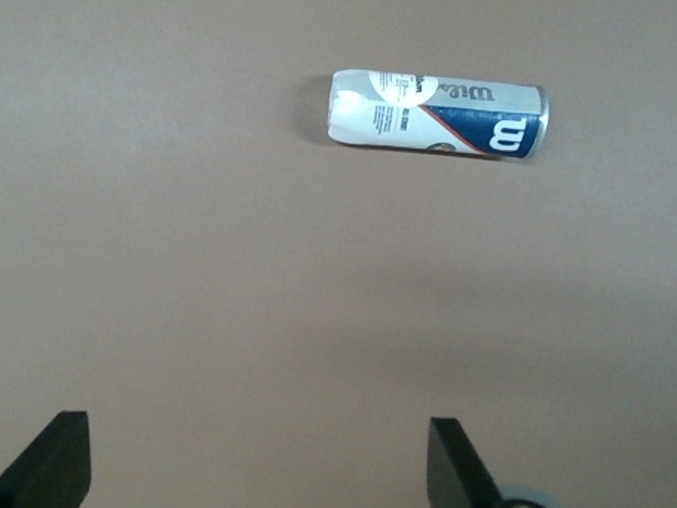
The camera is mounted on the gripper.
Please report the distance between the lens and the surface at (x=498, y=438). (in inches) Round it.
~27 inches
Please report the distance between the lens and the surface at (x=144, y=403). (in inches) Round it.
~26 inches
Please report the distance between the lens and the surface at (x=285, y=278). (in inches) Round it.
~26 inches
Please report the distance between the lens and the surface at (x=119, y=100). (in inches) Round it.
~24 inches
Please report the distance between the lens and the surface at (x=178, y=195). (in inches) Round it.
~25 inches
